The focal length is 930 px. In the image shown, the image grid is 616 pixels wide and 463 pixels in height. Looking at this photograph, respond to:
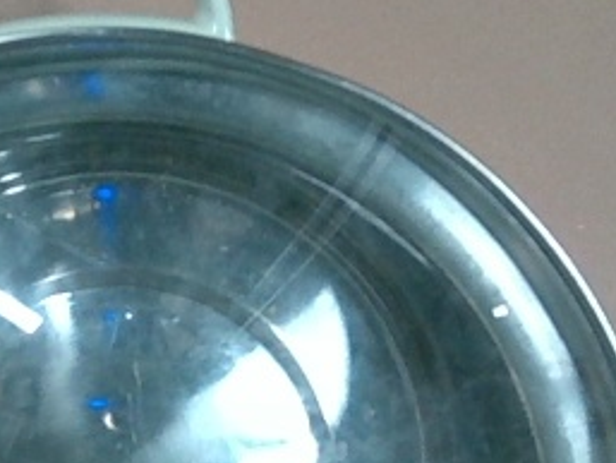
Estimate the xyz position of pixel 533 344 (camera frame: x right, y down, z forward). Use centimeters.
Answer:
(4.4, 2.3, 18.8)

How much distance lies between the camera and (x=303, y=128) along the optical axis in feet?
0.60

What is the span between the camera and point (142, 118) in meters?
0.18

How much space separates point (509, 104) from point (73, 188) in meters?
0.20

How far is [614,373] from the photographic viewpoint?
18.5 cm

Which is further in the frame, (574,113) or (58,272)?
(574,113)

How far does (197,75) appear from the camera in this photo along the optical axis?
7.09 inches

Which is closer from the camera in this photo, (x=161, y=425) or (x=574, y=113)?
(x=161, y=425)

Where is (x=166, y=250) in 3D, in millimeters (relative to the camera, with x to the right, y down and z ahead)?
(-29, 4, 191)

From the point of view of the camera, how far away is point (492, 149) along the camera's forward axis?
13.46 inches

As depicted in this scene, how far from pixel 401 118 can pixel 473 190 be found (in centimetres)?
1.9

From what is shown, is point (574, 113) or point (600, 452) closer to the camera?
point (600, 452)

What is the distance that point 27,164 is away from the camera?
18.6cm

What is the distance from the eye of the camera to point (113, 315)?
0.619 feet

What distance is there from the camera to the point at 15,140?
0.18 m

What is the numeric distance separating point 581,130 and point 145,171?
205mm

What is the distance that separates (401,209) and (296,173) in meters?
0.02
